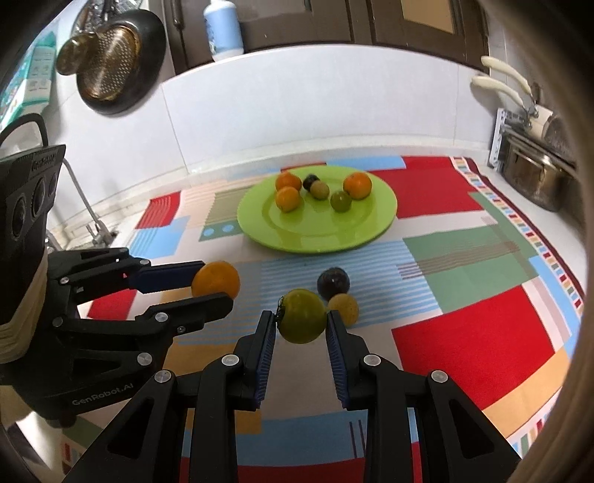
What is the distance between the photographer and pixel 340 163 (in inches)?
15.73

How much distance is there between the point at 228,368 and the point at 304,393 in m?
0.105

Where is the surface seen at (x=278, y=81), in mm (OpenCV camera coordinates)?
(-37, -298, 309)

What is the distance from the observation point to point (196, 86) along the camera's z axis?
289 mm

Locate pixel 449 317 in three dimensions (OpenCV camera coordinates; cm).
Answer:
(13.9, 5.7, 17.4)

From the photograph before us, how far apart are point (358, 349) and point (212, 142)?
42.8cm

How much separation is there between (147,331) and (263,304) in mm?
137

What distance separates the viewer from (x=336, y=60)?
28.4cm

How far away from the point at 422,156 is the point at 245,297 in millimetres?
436

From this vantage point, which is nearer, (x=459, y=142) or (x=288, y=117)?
(x=288, y=117)

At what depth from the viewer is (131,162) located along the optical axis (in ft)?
1.184

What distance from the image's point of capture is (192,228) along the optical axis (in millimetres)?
331

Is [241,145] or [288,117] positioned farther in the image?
[241,145]

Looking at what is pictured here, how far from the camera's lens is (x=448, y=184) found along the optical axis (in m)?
0.341

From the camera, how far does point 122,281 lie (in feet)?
0.383

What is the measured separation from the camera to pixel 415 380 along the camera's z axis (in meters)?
0.065

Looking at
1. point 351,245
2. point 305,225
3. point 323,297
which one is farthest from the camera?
point 305,225
